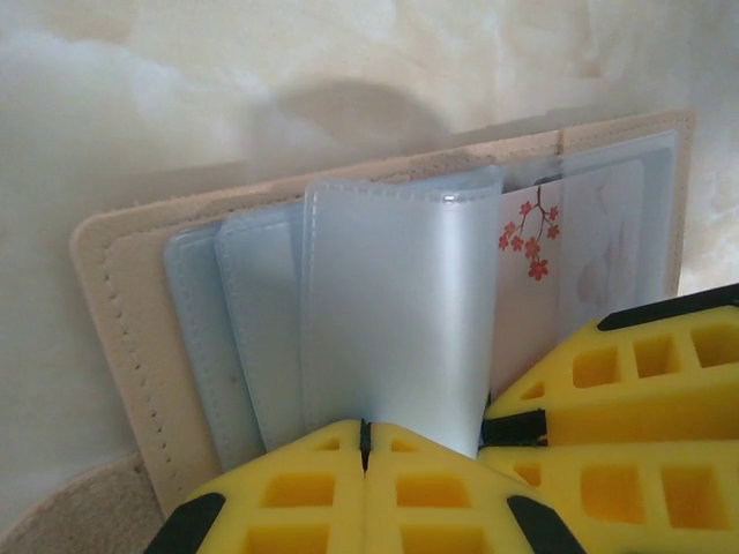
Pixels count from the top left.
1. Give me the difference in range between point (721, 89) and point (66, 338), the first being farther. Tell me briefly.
About 76 mm further away.
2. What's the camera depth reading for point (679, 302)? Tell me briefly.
Close to 100 mm.
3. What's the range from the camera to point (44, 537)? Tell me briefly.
About 74 mm.
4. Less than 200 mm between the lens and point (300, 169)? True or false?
True.
